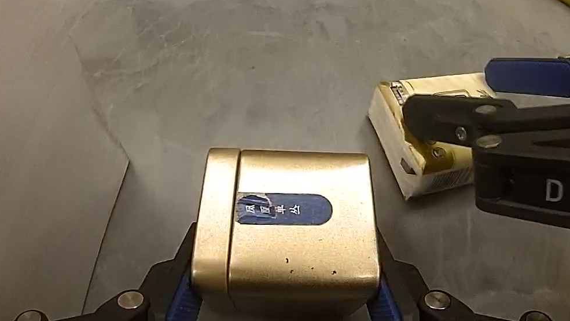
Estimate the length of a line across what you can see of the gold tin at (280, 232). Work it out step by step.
Actual size ≈ 4.6 cm
Edge pixels: (197, 229), (376, 236)
Apparent size = sqrt((376 - 197)^2 + (236 - 229)^2) = 179 px
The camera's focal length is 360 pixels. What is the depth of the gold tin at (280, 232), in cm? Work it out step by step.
Distance = focal length * actual size / apparent size = 360 * 4.6 / 179 = 9.3 cm
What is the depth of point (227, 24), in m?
0.225
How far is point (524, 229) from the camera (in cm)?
14.6
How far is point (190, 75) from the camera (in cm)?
19.6
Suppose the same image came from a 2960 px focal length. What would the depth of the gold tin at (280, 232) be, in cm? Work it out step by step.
Distance = focal length * actual size / apparent size = 2960 * 4.6 / 179 = 76.1 cm
